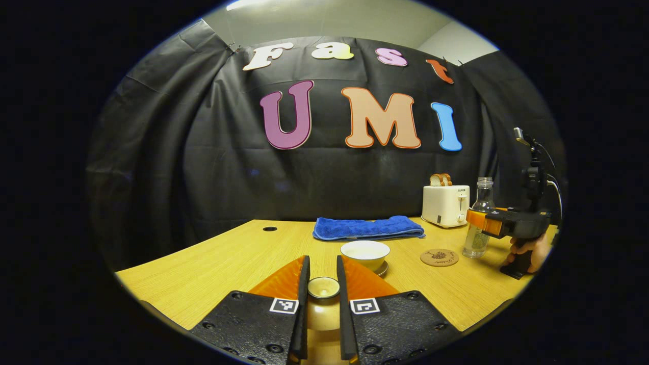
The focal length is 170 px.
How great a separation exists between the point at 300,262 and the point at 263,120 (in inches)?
27.45

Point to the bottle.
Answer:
[476,244]

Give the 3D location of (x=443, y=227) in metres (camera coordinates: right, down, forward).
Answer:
(0.413, 0.174, 0.433)

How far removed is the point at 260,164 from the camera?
66.2 centimetres

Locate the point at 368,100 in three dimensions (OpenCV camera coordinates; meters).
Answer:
(0.181, -0.388, 0.579)

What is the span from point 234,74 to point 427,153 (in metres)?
1.089

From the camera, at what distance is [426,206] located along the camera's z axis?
56.3cm

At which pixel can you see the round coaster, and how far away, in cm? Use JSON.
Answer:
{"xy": [439, 257], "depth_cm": 25.1}

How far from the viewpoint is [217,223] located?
23.16 inches

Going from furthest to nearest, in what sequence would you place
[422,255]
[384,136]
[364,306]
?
[384,136]
[422,255]
[364,306]

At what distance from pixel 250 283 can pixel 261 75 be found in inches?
37.47

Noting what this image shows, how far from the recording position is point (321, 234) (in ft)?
1.458

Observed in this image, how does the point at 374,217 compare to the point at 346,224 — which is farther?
the point at 374,217

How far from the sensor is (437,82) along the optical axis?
0.569 m

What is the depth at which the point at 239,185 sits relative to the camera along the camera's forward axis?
0.653m

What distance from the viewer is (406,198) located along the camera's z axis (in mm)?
632

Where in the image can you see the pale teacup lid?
[322, 311]

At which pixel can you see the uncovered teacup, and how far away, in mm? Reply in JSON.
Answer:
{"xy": [365, 252], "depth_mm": 252}

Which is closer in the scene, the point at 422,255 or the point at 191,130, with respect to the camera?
the point at 422,255

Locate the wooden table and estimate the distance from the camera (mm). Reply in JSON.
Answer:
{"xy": [202, 268], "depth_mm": 204}

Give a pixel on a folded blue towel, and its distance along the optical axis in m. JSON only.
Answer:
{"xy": [367, 228], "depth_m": 0.434}

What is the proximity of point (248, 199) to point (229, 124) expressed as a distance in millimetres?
411

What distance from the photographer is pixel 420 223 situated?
55.4cm
